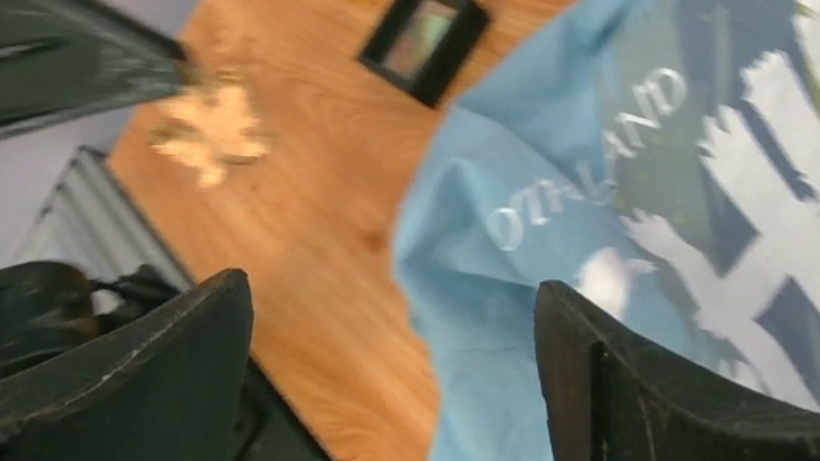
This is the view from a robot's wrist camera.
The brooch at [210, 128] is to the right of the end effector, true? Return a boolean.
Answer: false
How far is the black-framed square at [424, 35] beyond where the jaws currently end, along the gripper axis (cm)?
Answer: ~27.5cm
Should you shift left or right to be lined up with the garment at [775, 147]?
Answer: right
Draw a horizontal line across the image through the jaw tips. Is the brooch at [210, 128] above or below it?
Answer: above
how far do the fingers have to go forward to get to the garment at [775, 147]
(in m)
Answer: ~0.103m
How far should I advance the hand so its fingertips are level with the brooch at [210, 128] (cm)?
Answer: ~7.1cm
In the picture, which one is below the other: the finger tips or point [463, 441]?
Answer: point [463, 441]
